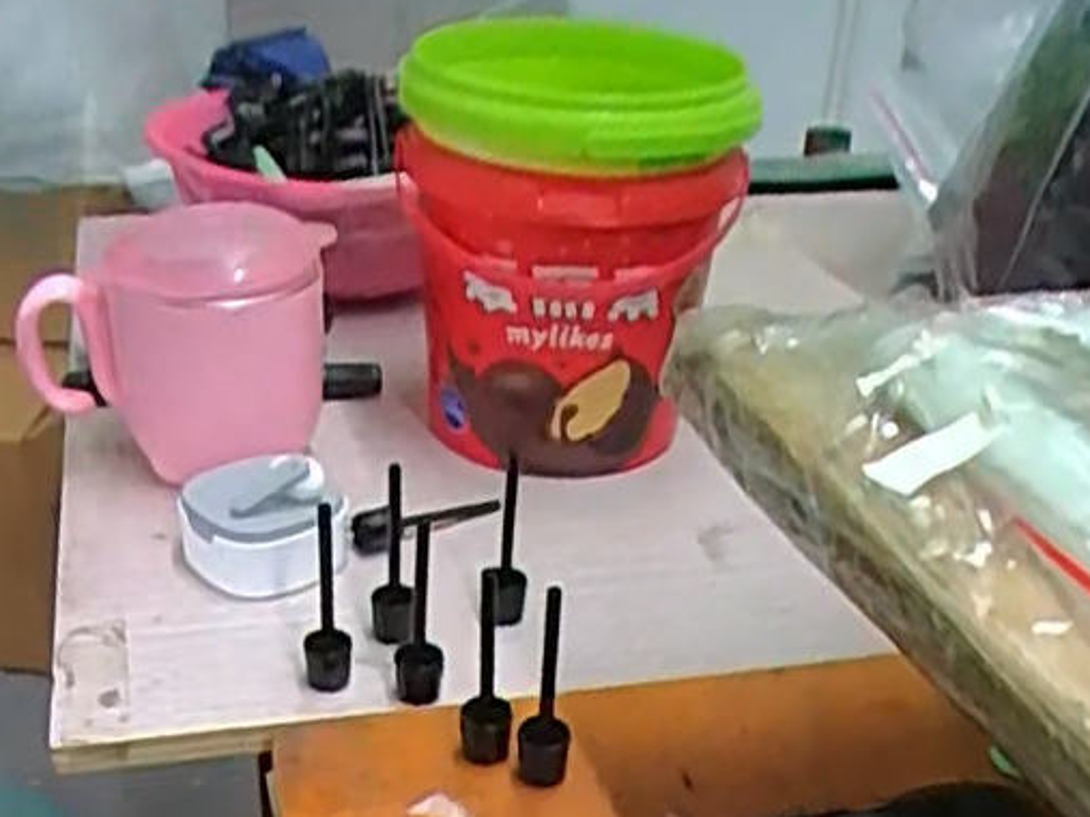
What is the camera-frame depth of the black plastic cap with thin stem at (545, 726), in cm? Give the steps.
Edge pixels: (549, 586), (548, 788)
True size across the line of sight ≈ 5.6 cm
Apparent size = √((549 - 548)² + (788 - 586)²) = 202 px
Focal length ≈ 1400 px
Distance from the camera = focal length · true size / apparent size = 1400 · 5.6 / 202 = 38.8 cm
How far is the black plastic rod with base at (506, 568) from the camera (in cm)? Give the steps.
Edge pixels: (508, 460), (520, 622)
True size across the line of sight ≈ 5.4 cm
Apparent size = √((520 - 508)² + (622 - 460)²) = 162 px
Distance from the camera = focal length · true size / apparent size = 1400 · 5.4 / 162 = 46.7 cm
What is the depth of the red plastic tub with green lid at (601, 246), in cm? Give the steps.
Edge pixels: (578, 18), (578, 476)
True size across the line of sight ≈ 18.4 cm
Apparent size = 476 - 18 = 458 px
Distance from the camera = focal length · true size / apparent size = 1400 · 18.4 / 458 = 56.2 cm
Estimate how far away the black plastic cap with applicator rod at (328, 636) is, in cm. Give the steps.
Edge pixels: (328, 502), (327, 693)
True size across the line of sight ≈ 5.9 cm
Apparent size = √((328 - 327)² + (693 - 502)²) = 191 px
Distance from the camera = focal length · true size / apparent size = 1400 · 5.9 / 191 = 43.2 cm
